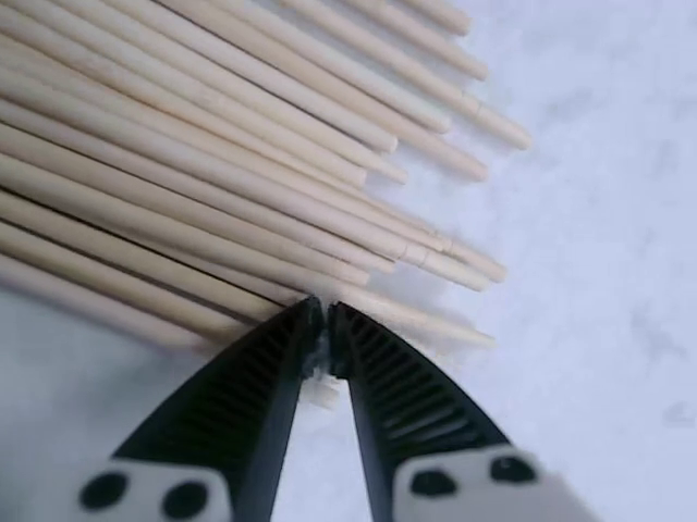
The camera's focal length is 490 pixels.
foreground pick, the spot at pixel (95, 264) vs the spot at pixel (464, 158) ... spot at pixel (95, 264)
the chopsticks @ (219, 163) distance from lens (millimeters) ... 134
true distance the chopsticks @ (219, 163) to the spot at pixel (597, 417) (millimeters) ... 159
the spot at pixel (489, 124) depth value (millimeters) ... 162
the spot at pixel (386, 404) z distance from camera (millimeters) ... 96
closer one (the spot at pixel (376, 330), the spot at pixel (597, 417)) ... spot at pixel (376, 330)
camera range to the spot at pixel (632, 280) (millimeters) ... 185
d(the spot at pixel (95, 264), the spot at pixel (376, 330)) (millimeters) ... 75
